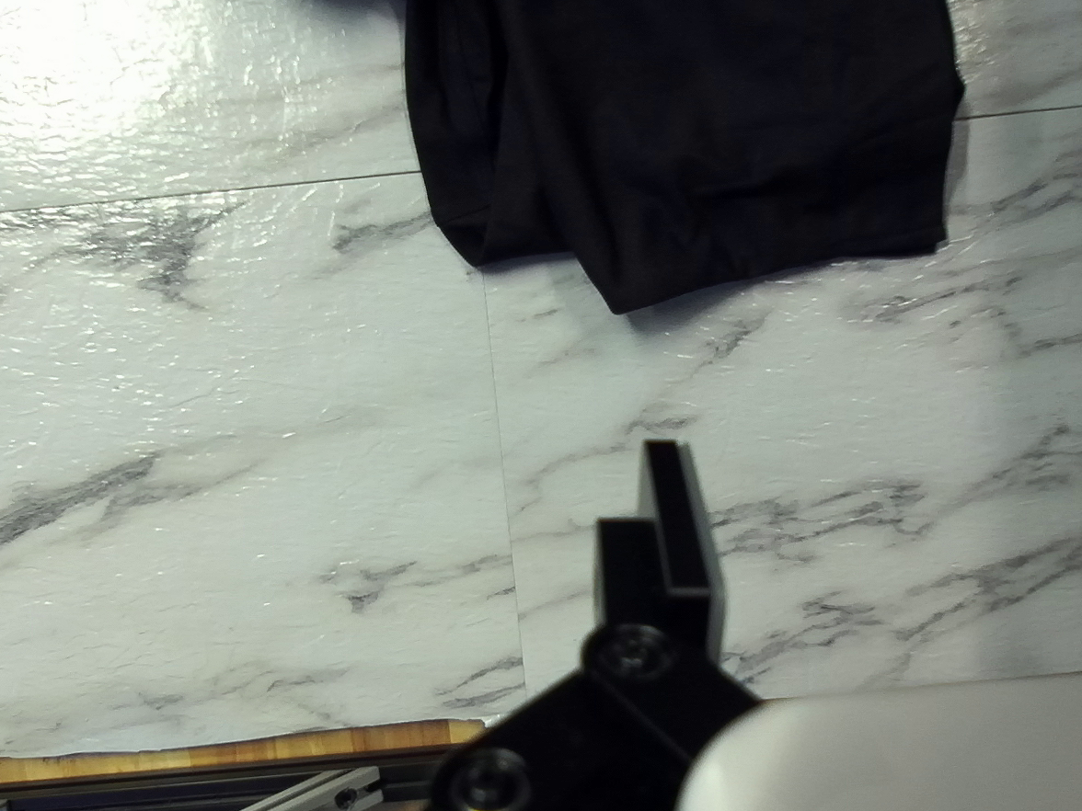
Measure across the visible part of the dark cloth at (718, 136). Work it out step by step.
True size ≈ 24.7 cm
Edges: (414, 136), (949, 136)
Size in the image = 949 − 414 = 535 px
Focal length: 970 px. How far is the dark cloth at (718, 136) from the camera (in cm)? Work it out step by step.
Distance from the camera = focal length × true size ÷ size in the image = 970 × 24.7 ÷ 535 = 44.8 cm
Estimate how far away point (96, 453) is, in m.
0.474
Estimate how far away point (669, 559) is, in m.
0.117
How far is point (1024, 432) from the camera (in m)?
0.476
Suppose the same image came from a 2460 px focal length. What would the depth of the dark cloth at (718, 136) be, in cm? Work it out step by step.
Distance from the camera = focal length × true size ÷ size in the image = 2460 × 24.7 ÷ 535 = 113.6 cm
